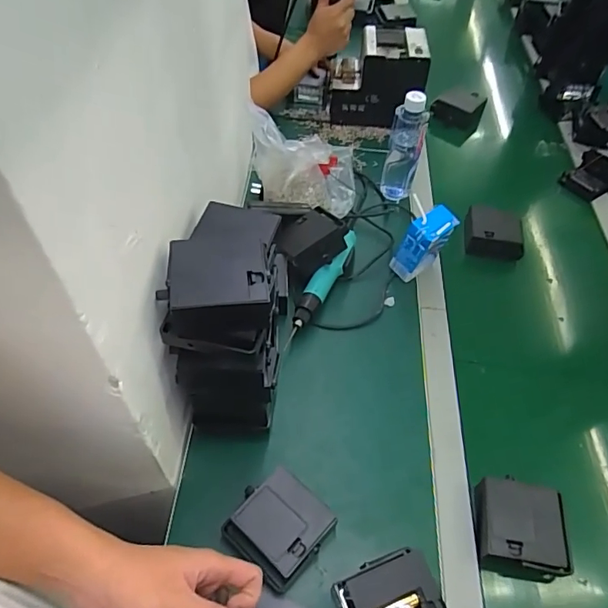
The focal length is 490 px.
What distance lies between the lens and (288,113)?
42.70 inches

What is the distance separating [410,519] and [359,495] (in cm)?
6.3

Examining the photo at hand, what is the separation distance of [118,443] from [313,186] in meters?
0.533

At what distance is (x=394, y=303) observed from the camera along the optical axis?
0.746 meters

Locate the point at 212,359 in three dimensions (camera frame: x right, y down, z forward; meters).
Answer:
(-0.088, 0.055, 0.469)

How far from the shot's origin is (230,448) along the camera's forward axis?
589 mm

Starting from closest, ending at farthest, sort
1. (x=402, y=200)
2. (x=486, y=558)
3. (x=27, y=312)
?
(x=27, y=312)
(x=486, y=558)
(x=402, y=200)

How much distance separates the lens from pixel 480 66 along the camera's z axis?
1.617 metres

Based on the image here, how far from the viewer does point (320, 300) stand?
2.354 ft

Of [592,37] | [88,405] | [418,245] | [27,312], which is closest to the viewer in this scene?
[27,312]

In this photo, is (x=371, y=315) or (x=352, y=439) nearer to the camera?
(x=352, y=439)

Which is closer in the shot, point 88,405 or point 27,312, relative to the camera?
point 27,312

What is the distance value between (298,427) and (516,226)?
1.623ft

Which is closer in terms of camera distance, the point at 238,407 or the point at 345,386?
the point at 238,407

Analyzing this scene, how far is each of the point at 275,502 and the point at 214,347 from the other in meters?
0.188

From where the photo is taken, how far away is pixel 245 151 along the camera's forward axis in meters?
0.932

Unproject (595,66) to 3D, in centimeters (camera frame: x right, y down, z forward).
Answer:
(61.3, -49.7, 104.8)

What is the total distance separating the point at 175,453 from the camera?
0.556 metres

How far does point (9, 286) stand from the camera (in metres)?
0.286

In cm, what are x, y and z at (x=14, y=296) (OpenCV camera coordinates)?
(-17.2, -0.4, 29.2)

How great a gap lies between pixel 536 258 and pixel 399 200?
0.261 metres

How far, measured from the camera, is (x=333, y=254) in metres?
0.735

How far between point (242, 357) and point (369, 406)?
24.3 cm
